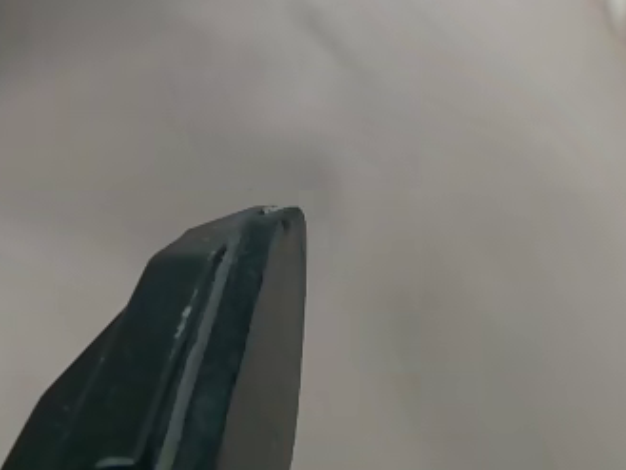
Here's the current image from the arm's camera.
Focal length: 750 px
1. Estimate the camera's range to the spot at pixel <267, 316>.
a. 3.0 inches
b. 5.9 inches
a
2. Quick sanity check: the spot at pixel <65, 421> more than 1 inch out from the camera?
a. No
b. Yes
b
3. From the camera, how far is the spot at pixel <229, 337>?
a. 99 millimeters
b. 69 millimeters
b
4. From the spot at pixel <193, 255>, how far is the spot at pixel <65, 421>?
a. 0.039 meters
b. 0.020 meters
b
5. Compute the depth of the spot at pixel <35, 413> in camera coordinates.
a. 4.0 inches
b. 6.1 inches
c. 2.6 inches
c
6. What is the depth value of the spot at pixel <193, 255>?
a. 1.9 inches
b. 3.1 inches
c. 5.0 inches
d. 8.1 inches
b
